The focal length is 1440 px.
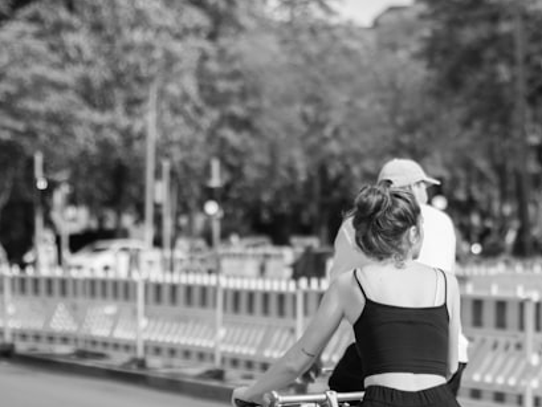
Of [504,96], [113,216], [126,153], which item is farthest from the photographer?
[113,216]

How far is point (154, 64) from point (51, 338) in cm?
2379

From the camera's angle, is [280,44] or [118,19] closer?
[118,19]

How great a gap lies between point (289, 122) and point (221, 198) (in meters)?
4.51

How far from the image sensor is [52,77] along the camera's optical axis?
1651 inches

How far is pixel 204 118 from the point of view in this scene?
50339mm

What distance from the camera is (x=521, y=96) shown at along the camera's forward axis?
116ft

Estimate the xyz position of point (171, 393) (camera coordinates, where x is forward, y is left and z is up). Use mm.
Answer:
(17910, 1229, -2350)

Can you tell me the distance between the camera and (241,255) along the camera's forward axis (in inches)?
1880

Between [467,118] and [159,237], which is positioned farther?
[159,237]

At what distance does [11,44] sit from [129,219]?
1669 cm

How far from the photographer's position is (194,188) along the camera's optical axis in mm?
54937

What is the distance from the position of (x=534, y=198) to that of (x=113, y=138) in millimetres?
20971

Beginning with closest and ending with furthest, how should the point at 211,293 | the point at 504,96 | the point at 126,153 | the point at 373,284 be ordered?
the point at 373,284 < the point at 211,293 < the point at 504,96 < the point at 126,153

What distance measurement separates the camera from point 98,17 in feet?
151

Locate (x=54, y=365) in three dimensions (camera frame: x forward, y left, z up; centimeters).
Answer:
(2118, 315, -236)

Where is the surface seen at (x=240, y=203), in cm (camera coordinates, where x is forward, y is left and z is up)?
(6652, 139, 0)

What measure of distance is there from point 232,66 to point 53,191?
8375mm

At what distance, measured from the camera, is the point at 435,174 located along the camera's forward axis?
189ft

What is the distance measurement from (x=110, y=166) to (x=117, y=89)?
4.95m

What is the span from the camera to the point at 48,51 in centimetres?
4367

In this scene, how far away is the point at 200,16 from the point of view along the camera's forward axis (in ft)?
161
